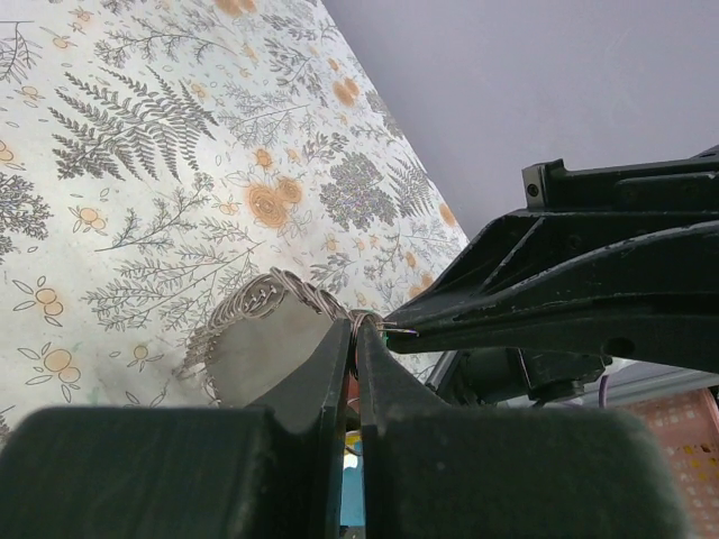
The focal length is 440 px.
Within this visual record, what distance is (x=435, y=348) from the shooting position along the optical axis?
15.9cm

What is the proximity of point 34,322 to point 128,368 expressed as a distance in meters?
0.053

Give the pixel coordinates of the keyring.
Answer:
(362, 320)

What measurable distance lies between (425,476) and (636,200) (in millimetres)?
155

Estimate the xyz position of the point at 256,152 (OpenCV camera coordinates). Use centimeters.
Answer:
(-10.0, -11.7, 41.3)

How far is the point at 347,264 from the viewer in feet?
1.461

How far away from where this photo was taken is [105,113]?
310mm

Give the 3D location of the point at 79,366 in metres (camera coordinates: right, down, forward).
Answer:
(-0.153, 0.049, 0.233)

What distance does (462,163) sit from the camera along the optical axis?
723 millimetres

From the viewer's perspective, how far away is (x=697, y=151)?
0.583 metres

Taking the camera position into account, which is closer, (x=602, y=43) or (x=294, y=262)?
(x=294, y=262)

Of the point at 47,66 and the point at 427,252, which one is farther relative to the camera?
the point at 427,252

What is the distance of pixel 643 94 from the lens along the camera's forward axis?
1.926ft

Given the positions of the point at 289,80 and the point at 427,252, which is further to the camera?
the point at 427,252

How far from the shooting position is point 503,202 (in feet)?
2.353

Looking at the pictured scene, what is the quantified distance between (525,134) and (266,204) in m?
0.460

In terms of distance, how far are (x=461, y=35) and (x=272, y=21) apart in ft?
0.956

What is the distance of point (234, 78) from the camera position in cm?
43.5
